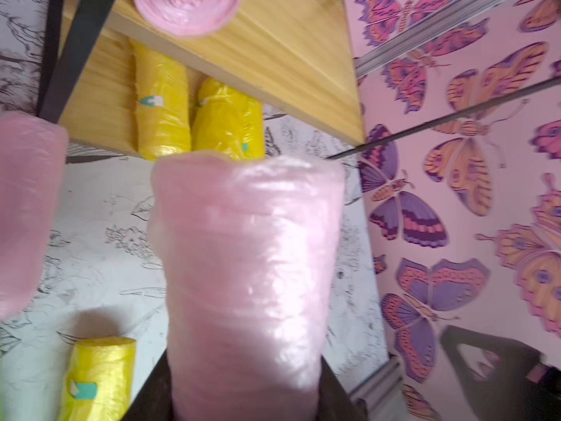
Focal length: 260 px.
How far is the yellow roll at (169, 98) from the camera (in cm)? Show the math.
Real size ≈ 5.2 cm
Opposite edges: (137, 100), (188, 97)
Apparent size = √((188 − 137)² + (100 − 97)²) = 51 px
Distance from the camera = focal length × real size ÷ apparent size = 260 × 5.2 ÷ 51 = 26.5 cm
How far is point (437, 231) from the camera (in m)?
0.615
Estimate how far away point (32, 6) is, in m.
0.261
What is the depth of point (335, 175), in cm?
6.5
